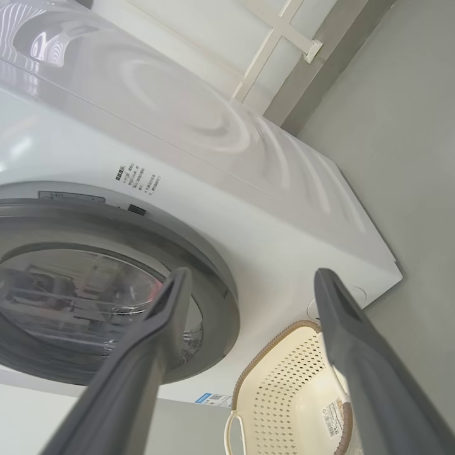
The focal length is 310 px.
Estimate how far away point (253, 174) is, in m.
0.48
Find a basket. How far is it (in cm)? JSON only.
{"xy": [292, 409], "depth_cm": 69.9}
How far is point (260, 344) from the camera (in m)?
0.66
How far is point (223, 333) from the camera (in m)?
0.54
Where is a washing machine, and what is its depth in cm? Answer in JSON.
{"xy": [56, 174], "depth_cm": 36.4}
